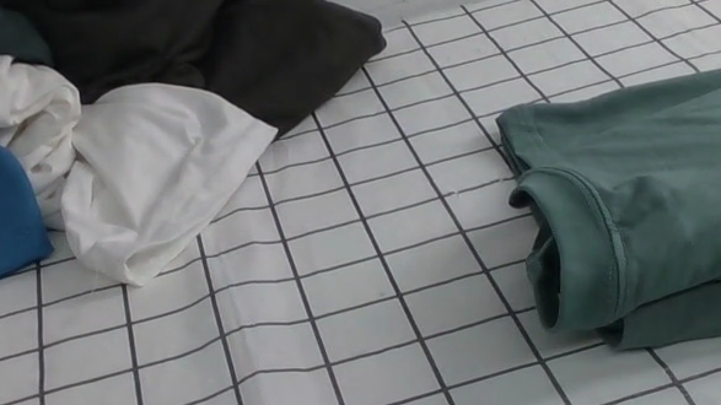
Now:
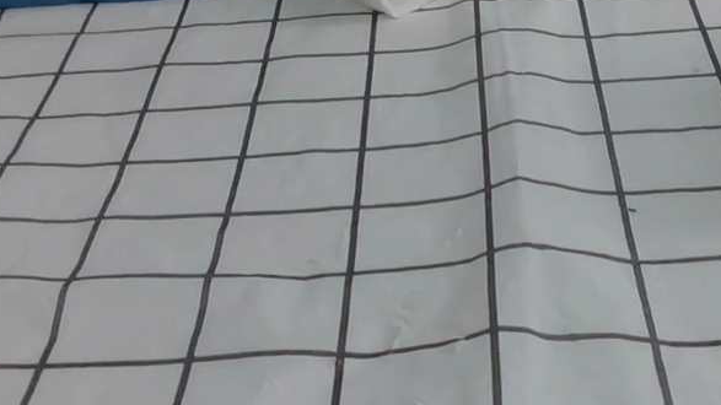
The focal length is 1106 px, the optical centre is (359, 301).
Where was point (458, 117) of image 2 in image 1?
[212, 374]
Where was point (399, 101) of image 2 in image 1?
[162, 366]
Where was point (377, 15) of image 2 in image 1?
[125, 286]
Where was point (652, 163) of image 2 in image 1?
[365, 386]
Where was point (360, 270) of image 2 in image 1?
out of view
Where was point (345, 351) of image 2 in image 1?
out of view
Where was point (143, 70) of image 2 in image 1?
out of view
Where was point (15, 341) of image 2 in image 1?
out of view
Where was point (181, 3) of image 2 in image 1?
out of view
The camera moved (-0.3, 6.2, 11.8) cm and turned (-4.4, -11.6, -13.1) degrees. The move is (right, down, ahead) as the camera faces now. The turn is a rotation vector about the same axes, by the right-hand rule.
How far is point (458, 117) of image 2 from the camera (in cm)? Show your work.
In image 1: (212, 374)
Lens distortion: small
Corrected for the turn = (212, 374) rotated by (4.4, 11.6, 13.1) degrees = (432, 280)
Shift in y = 280 - 117 = 163 px
Pixels from centre = 280 - 301 = -21 px
Depth = (focal length × move down - pixels from centre × move ahead) / shift = (1106 × 6.2 - (-21) × 11.8) / 163 = (6857.2 - (-247.8)) / 163 = 7105 / 163 = 43.6 cm
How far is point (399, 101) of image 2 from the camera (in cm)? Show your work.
In image 1: (162, 366)
Lens distortion: small
Corrected for the turn = (162, 366) rotated by (4.4, 11.6, 13.1) degrees = (386, 261)
Shift in y = 261 - 101 = 160 px
Pixels from centre = 261 - 301 = -40 px
Depth = (focal length × move down - pixels from centre × move ahead) / shift = (1106 × 6.2 - (-40) × 11.8) / 160 = (6857.2 - (-472)) / 160 = 7329.2 / 160 = 45.8 cm
